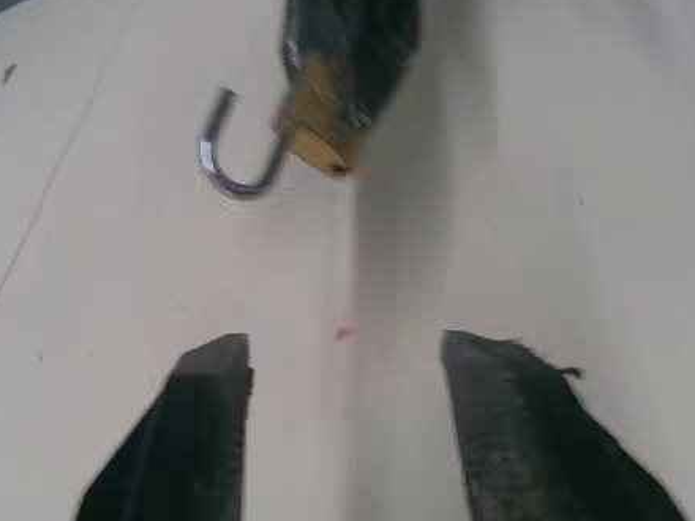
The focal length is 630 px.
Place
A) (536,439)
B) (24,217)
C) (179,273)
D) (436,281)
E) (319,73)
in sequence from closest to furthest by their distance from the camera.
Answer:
(536,439) → (319,73) → (436,281) → (179,273) → (24,217)

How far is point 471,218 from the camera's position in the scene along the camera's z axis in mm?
212

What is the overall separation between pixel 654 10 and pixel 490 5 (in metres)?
0.065

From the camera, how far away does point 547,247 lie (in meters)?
0.192

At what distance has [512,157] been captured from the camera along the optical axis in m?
0.218

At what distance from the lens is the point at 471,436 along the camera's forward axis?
9.0cm

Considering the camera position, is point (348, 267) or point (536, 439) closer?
point (536, 439)

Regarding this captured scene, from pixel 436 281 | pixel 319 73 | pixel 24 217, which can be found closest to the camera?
pixel 319 73

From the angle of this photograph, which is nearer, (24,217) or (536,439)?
(536,439)

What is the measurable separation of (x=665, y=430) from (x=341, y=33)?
0.121 meters

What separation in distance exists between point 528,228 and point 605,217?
22 millimetres

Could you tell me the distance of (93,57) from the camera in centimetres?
45.7

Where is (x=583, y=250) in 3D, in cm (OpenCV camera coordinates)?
(6.8, -0.3, 18.6)

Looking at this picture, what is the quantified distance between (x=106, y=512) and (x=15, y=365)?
0.834 ft

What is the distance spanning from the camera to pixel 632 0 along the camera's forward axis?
238 millimetres

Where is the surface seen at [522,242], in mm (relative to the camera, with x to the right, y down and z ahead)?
(53, -5, 197)

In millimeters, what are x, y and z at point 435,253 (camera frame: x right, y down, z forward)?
(29, -2, 211)

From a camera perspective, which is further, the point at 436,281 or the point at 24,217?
the point at 24,217

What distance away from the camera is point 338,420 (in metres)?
0.190

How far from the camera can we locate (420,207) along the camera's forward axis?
0.225 meters

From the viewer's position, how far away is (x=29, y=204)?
1.200ft

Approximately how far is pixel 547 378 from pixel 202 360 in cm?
4.6

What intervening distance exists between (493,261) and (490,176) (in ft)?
0.118
